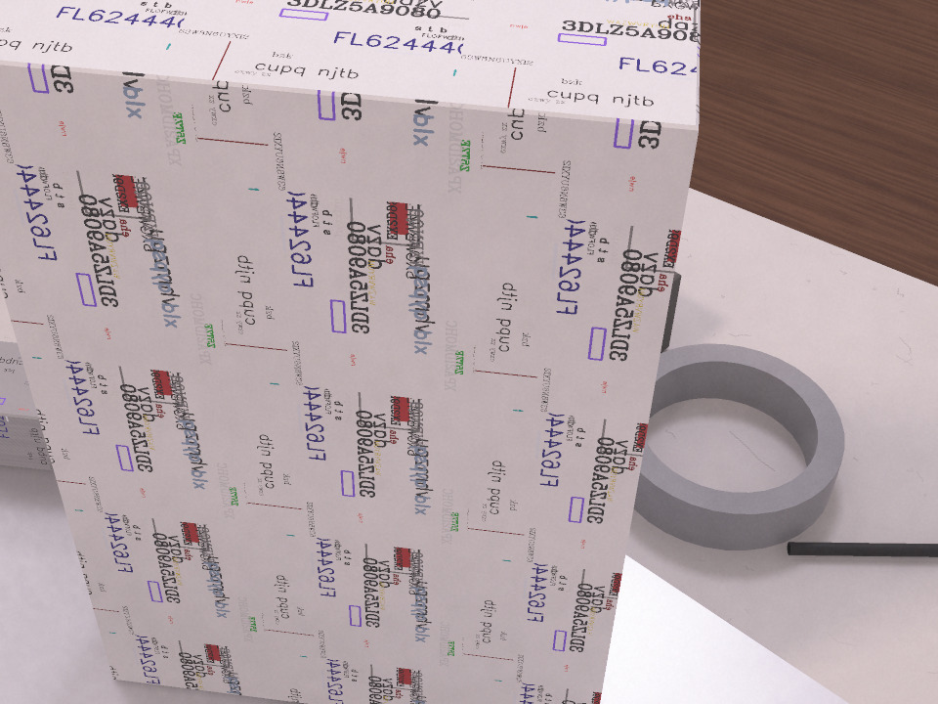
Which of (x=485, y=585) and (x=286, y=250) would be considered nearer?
(x=286, y=250)

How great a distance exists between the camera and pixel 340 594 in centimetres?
46.4

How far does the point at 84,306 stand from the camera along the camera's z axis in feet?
1.26

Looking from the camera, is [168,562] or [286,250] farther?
[168,562]

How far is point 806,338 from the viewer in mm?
666

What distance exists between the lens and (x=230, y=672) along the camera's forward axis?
507 mm

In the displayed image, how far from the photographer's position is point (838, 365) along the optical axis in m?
0.65

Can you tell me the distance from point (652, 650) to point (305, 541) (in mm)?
164

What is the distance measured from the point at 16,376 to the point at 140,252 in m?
0.25

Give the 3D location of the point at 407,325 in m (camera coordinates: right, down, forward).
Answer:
(-0.016, -0.007, 0.372)

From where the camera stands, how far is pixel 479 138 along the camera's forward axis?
326 millimetres

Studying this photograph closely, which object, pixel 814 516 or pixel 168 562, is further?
pixel 814 516

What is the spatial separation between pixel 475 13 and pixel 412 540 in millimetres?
171

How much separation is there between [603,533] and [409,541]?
62mm

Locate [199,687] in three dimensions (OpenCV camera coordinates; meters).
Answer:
(-0.101, 0.126, 0.518)

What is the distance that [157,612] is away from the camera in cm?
48.6

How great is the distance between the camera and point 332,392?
15.54 inches

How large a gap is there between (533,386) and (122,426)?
0.420ft

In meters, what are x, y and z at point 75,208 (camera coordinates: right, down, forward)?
(-0.102, -0.037, 0.358)

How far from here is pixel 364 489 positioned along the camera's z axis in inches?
16.67

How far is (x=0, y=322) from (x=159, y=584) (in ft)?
0.79

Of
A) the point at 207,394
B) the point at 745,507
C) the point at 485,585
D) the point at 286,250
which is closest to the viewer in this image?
the point at 286,250

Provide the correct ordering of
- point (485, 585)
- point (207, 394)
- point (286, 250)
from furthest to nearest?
point (485, 585) > point (207, 394) > point (286, 250)
